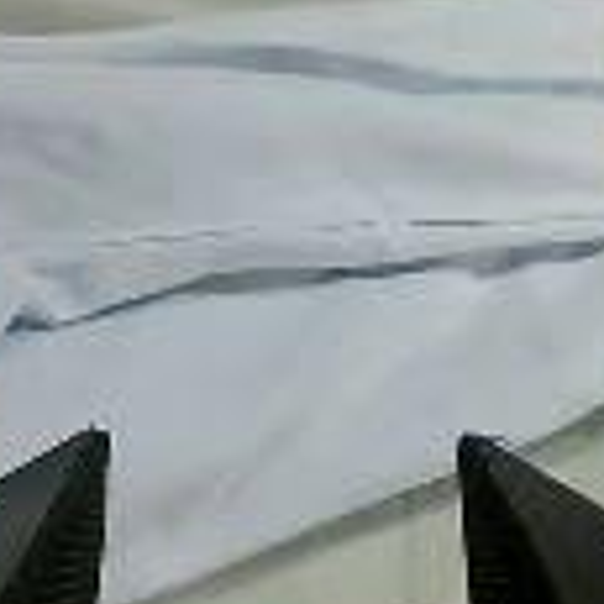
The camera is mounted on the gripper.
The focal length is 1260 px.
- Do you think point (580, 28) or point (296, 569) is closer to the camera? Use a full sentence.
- Checking point (580, 28) against point (296, 569), the one with less depth is point (296, 569).
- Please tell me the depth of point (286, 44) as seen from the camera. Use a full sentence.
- Point (286, 44) has a depth from the camera of 32.7 cm.
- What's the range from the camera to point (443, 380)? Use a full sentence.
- The distance from the camera to point (443, 380) is 37.0 cm.
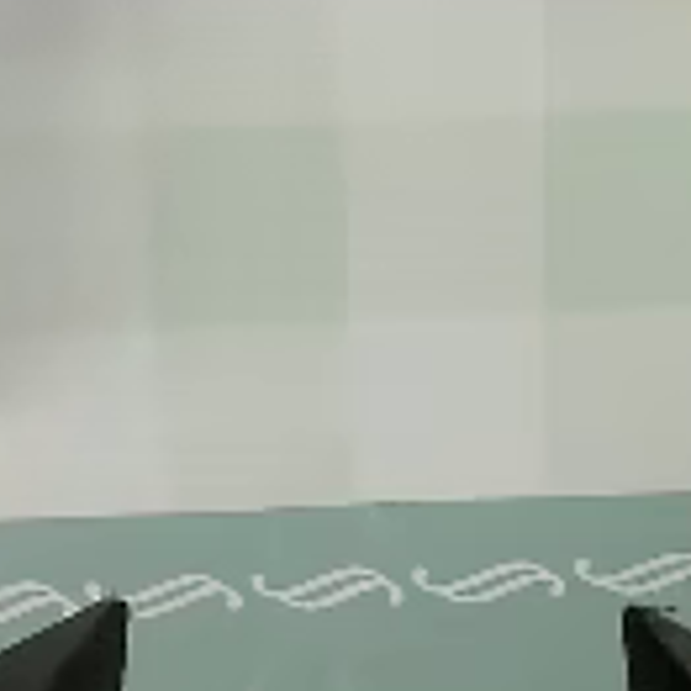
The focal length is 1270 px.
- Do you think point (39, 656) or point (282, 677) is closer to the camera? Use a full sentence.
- Checking point (39, 656) against point (282, 677), the one with less depth is point (39, 656).
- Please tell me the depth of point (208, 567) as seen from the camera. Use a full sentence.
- Point (208, 567) has a depth from the camera of 26.1 cm.
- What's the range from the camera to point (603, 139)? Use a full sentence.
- The distance from the camera to point (603, 139) is 24.4 cm.
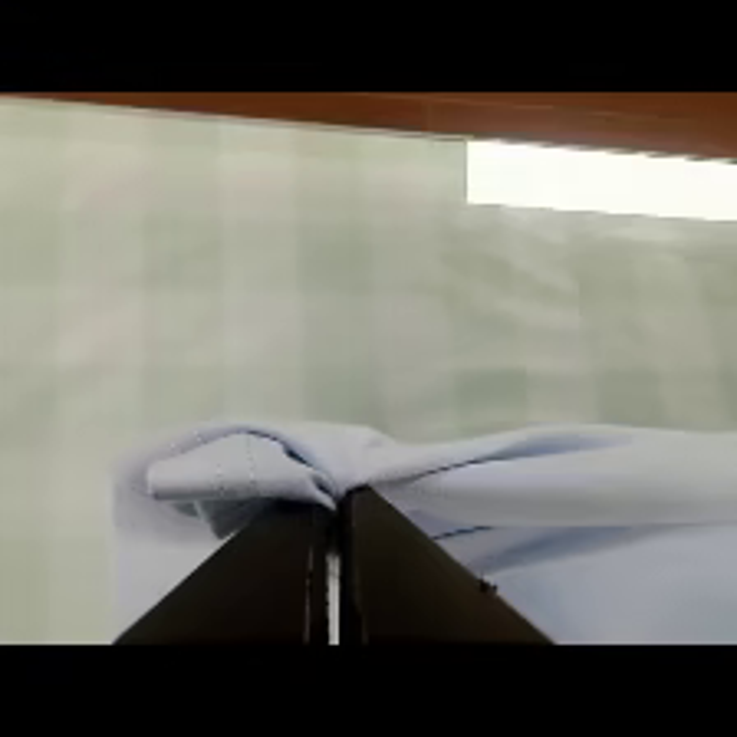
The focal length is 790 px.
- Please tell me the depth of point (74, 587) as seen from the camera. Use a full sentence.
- Point (74, 587) has a depth from the camera of 33.6 cm.
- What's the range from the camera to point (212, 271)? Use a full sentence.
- The distance from the camera to point (212, 271) is 39.6 cm.
